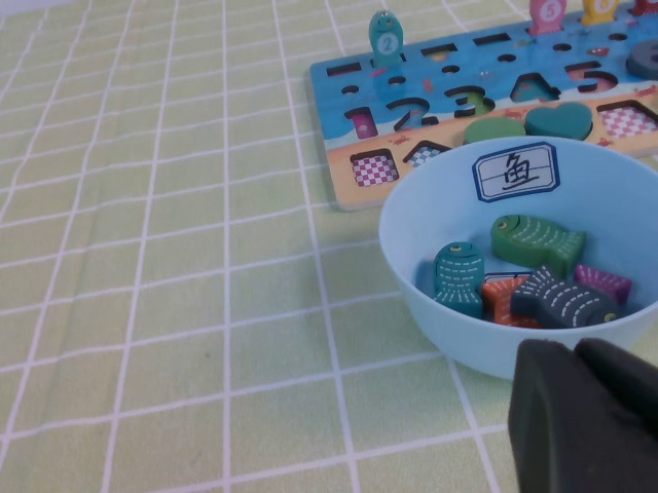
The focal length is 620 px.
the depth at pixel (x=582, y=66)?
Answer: The range from the camera to pixel (x=582, y=66) is 43.4 cm.
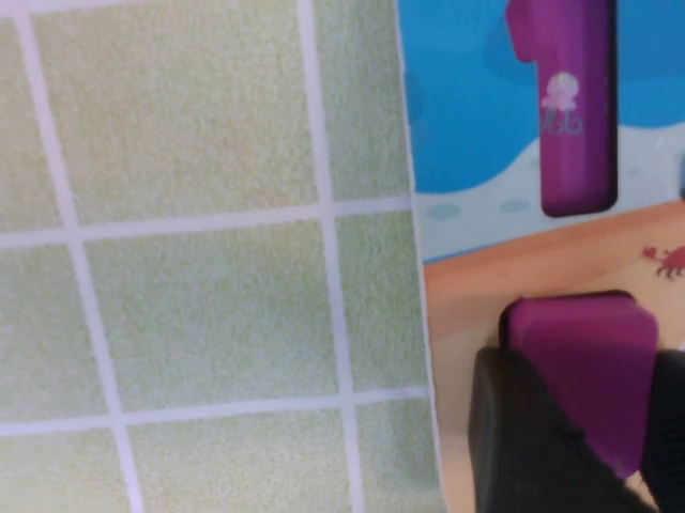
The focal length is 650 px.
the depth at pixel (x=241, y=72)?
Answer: The range from the camera to pixel (x=241, y=72) is 11.3 cm.
